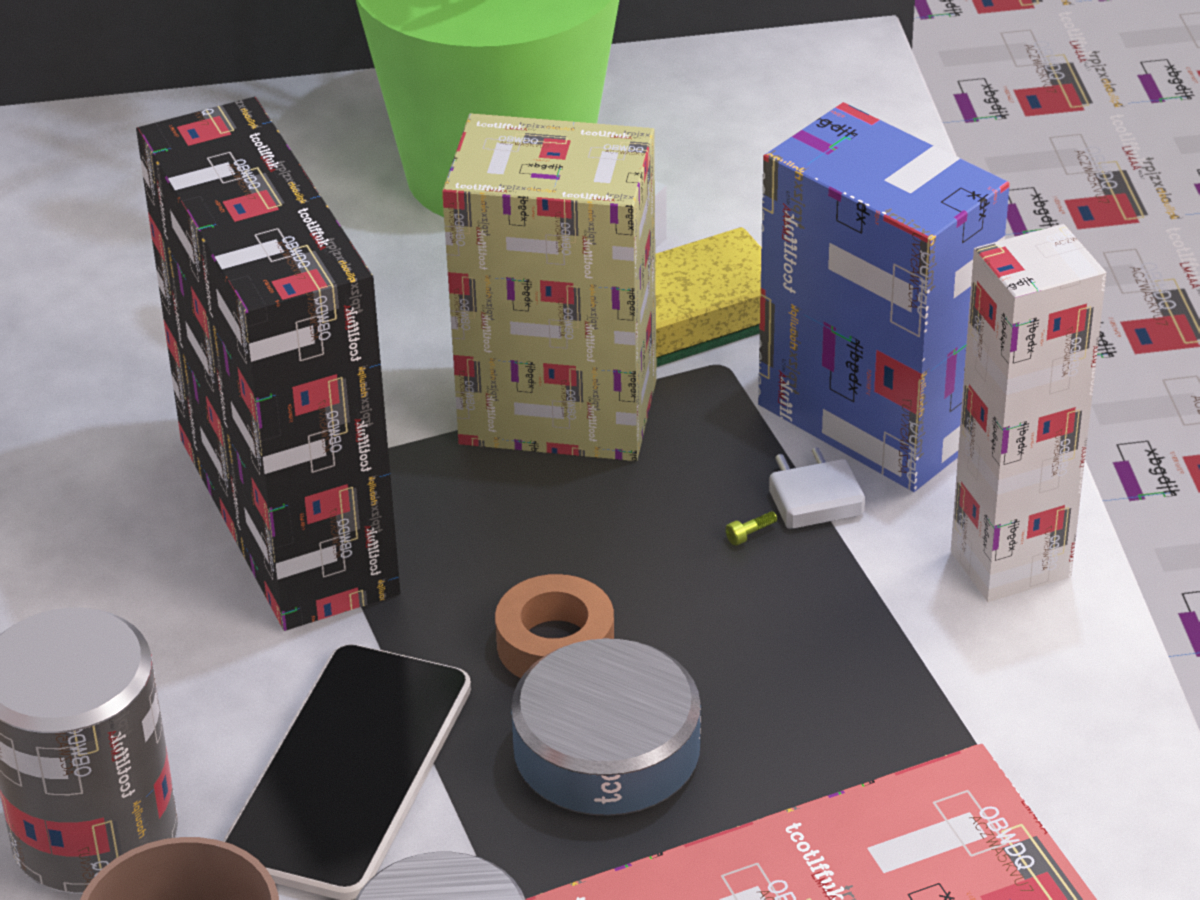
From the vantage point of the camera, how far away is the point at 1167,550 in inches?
101.64

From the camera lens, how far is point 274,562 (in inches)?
55.84

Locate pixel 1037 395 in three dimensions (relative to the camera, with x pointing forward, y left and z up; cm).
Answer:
(137.6, -19.9, 2.5)

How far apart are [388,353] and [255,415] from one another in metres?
0.251

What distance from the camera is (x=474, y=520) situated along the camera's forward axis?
1.504 metres

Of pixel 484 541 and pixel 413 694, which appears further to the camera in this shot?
pixel 484 541

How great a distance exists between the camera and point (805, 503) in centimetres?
148.8

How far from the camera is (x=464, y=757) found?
138.2cm

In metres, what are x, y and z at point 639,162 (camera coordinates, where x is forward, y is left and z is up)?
(1.456, -0.019, 0.138)

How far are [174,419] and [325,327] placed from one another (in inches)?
9.81

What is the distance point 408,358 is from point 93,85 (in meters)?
0.320

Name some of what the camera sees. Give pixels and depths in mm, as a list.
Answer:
- can [80, 745]: 1261 mm

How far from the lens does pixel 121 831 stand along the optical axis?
1.302 meters

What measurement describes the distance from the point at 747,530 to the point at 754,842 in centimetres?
20.7

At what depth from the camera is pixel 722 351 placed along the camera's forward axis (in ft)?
5.257

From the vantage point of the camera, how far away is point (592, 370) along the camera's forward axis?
1500 millimetres

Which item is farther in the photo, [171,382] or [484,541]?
[171,382]

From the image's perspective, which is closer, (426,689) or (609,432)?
(426,689)
